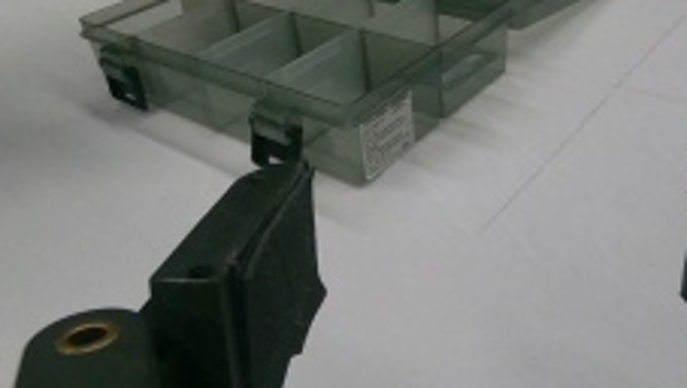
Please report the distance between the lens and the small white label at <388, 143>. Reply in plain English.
Looking through the camera, the small white label at <388, 143> is about 29 cm away.
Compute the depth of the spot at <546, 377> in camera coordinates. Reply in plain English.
The spot at <546, 377> appears at a camera distance of 20 cm.
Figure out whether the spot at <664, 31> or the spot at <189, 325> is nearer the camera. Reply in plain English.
When the spot at <189, 325> and the spot at <664, 31> are compared by distance to the camera, the closer is the spot at <189, 325>.
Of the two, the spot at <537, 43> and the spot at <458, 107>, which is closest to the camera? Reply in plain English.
The spot at <537, 43> and the spot at <458, 107> differ in depth, and the closer of them is the spot at <458, 107>.
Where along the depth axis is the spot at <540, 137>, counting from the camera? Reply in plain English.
Seen from the camera, the spot at <540, 137> lies at a depth of 30 cm.
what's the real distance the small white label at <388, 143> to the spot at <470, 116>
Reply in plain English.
The direct distance between the small white label at <388, 143> and the spot at <470, 116> works out to 6 cm.
